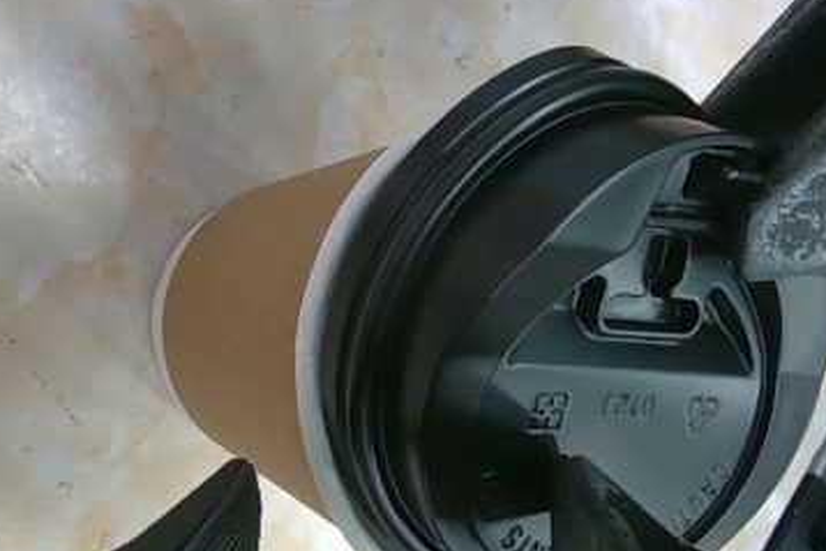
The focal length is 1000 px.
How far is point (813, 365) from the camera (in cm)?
16.7
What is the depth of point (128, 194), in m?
0.223
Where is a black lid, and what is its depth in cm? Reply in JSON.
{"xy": [554, 328], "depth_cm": 13.7}
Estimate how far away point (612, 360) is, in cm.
14.3
